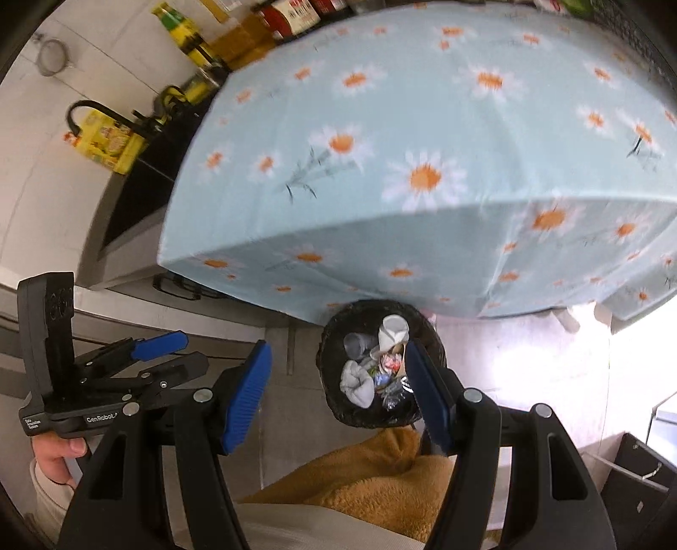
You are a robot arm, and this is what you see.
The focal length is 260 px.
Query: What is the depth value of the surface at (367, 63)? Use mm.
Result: 217 millimetres
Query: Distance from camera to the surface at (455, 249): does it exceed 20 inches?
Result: nope
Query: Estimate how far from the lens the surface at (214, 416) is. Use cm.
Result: 6.6 centimetres
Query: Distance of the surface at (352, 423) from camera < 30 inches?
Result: yep
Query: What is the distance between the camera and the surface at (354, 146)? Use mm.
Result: 183 millimetres
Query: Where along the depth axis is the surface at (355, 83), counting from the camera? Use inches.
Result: 8.3 inches
